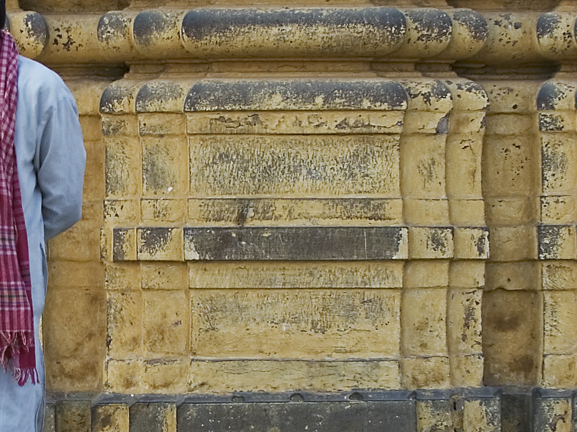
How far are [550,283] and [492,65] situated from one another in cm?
76

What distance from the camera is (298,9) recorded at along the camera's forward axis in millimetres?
4558

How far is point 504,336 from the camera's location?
480cm

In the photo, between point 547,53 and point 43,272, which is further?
point 547,53

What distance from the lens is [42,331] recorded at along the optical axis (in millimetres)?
4572

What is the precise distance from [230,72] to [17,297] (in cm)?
148

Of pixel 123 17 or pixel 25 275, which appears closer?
pixel 25 275

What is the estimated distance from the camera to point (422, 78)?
464cm

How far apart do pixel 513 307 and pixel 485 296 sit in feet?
0.33

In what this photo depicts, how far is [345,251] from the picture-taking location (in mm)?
4459

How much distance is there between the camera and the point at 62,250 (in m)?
4.54

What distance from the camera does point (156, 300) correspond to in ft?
14.7

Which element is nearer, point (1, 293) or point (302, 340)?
point (1, 293)

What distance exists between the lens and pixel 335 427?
4.42m

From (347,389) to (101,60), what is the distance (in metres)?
1.34

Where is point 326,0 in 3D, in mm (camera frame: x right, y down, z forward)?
(117, -697, 4629)

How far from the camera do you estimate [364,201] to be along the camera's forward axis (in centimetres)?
450

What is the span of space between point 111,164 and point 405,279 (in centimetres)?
101

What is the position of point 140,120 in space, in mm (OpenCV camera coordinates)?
(-475, -306, 4493)

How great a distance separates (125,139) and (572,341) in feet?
5.28

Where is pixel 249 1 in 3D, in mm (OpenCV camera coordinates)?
(-130, -696, 4599)
